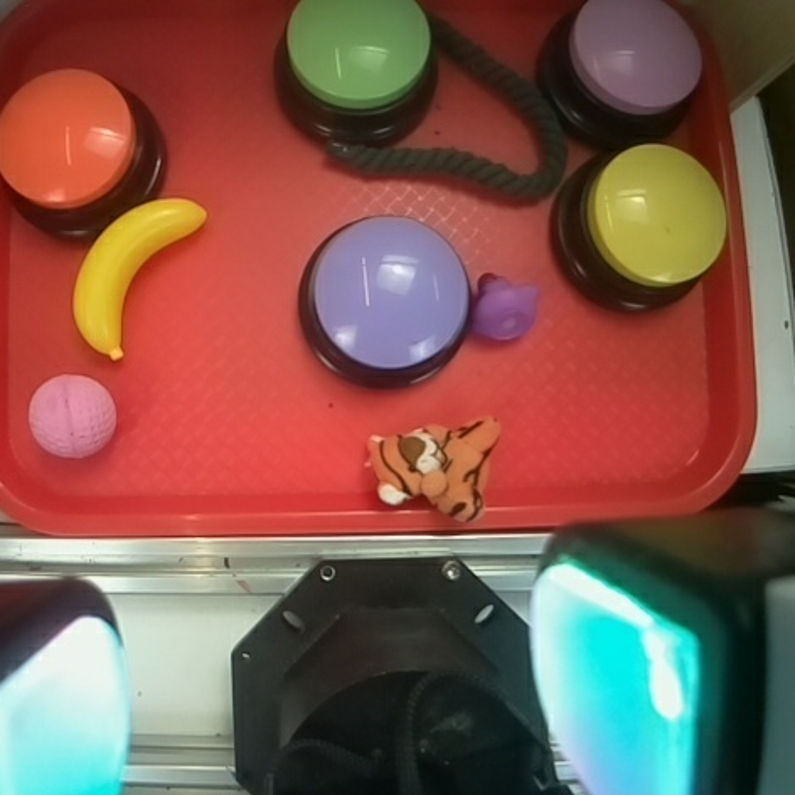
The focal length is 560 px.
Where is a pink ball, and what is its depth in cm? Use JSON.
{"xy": [73, 416], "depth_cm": 25.4}
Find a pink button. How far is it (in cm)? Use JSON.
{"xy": [635, 58], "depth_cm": 27.9}
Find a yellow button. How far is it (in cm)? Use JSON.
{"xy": [656, 218], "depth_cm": 27.5}
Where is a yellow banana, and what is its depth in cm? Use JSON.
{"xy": [132, 268], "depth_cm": 28.0}
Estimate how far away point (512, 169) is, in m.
0.304
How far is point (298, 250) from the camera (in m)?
0.298
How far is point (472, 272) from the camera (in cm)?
30.1
